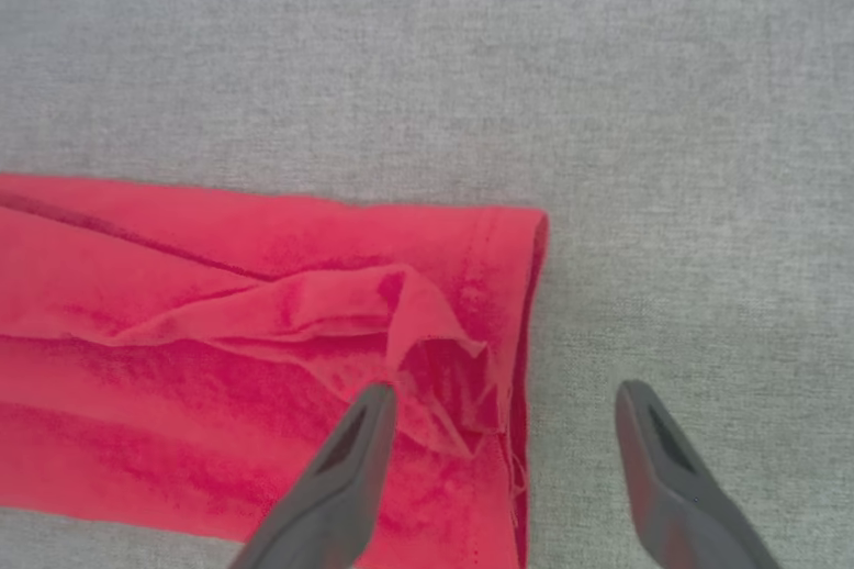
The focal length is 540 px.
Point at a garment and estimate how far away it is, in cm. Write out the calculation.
Location: (65, 349)
Edge pixels: (146, 525), (171, 187)
Size in the image = √((171 − 146)² + (525 − 187)²) = 339 px
Actual size ≈ 11.0 cm
Distance = focal length × actual size / size in the image = 540 × 11.0 / 339 = 17.5 cm
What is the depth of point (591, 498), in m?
0.16
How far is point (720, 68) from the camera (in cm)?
16.6
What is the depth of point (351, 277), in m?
0.14
